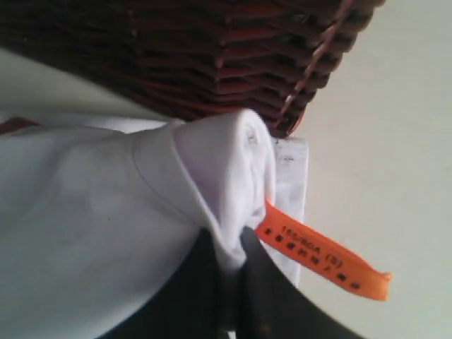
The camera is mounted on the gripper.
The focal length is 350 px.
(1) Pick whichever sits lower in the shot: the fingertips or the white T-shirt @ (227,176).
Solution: the fingertips
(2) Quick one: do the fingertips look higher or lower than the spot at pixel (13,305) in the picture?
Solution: higher
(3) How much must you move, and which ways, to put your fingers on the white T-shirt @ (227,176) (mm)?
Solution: 1 to the left, 28 up, 1 forward
